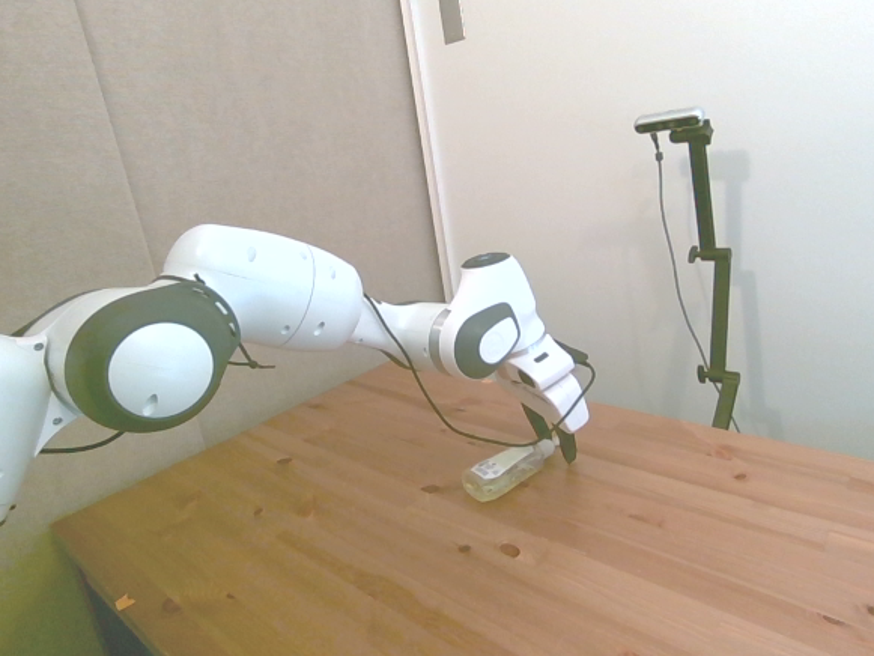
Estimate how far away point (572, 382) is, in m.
0.796
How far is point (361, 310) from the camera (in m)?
0.607
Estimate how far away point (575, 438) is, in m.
0.874
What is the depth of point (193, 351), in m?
0.433
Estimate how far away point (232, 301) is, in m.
0.509
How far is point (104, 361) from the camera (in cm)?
40.0
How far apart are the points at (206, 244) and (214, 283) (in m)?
0.035
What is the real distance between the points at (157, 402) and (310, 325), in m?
0.165
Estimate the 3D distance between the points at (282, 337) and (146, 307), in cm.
14.8
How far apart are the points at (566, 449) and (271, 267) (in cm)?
52.9
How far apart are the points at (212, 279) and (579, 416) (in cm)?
50.0
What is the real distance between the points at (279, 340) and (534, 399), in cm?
41.7
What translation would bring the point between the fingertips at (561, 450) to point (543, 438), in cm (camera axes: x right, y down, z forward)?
-2.6, -1.4, 2.1
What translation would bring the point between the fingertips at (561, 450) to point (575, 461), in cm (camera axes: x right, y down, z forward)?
1.5, 0.6, -3.9
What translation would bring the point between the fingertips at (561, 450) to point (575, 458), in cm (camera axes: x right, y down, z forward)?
1.5, 0.0, -4.2
